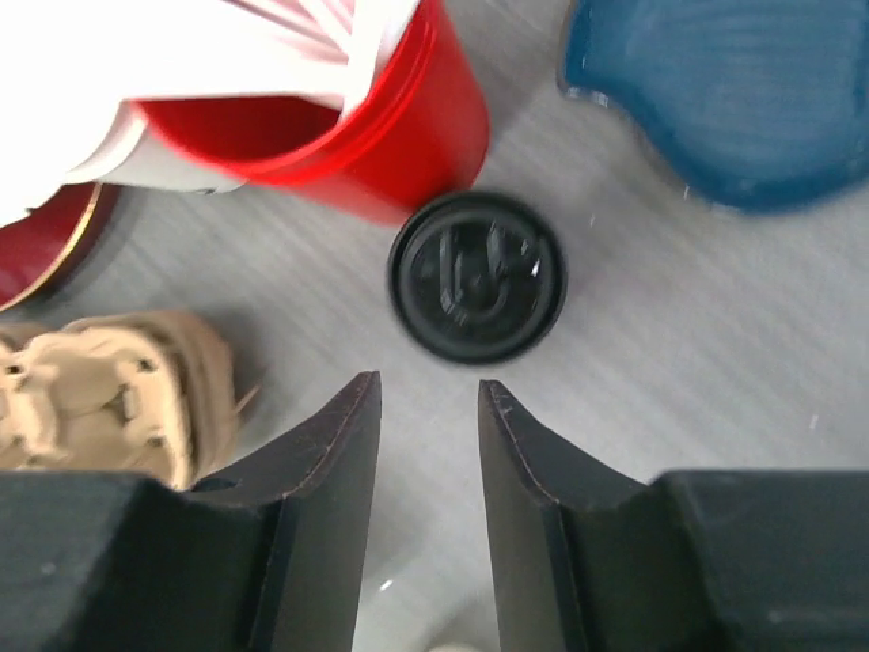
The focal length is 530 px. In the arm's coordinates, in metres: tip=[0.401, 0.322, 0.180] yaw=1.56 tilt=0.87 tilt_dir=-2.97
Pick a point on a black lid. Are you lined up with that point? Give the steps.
Black lid: pixel (478, 275)
Going straight down, the gripper lands at: (480, 356)
Error right in the image ≈ -0.001 m
Error up in the image ≈ 0.039 m
Image right, in the arm's axes = (cos(yaw), sin(yaw)) = (cos(1.56), sin(1.56)) = (0.011, 1.000)
Image up, in the arm's axes = (-sin(yaw), cos(yaw)) = (-1.000, 0.011)
Move = error right × image right + error up × image up = -0.001 × (0.011, 1.000) + 0.039 × (-1.000, 0.011) = (-0.039, -0.001) m
New position = tip + move = (0.401, 0.322) + (-0.039, -0.001) = (0.362, 0.321) m
Distance to move = √((-0.039)² + (-0.001)²) = 0.039 m
Lined up (within 0.02 m)? 0.039 ≥ 0.02, so no
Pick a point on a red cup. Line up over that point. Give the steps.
Red cup: pixel (412, 146)
Going straight down, the gripper lands at: (480, 356)
Error right in the image ≈ -0.018 m
Error up in the image ≈ 0.085 m
Image right, in the arm's axes = (cos(yaw), sin(yaw)) = (cos(1.56), sin(1.56)) = (0.011, 1.000)
Image up, in the arm's axes = (-sin(yaw), cos(yaw)) = (-1.000, 0.011)
Move = error right × image right + error up × image up = -0.018 × (0.011, 1.000) + 0.085 × (-1.000, 0.011) = (-0.085, -0.017) m
New position = tip + move = (0.401, 0.322) + (-0.085, -0.017) = (0.316, 0.305) m
Distance to move = √((-0.085)² + (-0.017)²) = 0.087 m
Lined up before moving (within 0.02 m)? 0.087 ≥ 0.02, so no
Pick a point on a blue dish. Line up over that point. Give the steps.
Blue dish: pixel (747, 91)
Going straight down, the gripper lands at: (480, 356)
Error right in the image ≈ 0.127 m
Error up in the image ≈ 0.129 m
Image right, in the arm's axes = (cos(yaw), sin(yaw)) = (cos(1.56), sin(1.56)) = (0.011, 1.000)
Image up, in the arm's axes = (-sin(yaw), cos(yaw)) = (-1.000, 0.011)
Move = error right × image right + error up × image up = 0.127 × (0.011, 1.000) + 0.129 × (-1.000, 0.011) = (-0.128, 0.128) m
New position = tip + move = (0.401, 0.322) + (-0.128, 0.128) = (0.273, 0.450) m
Distance to move = √((-0.128)² + 0.128²) = 0.181 m
Lined up before moving (within 0.02 m)? 0.181 ≥ 0.02, so no
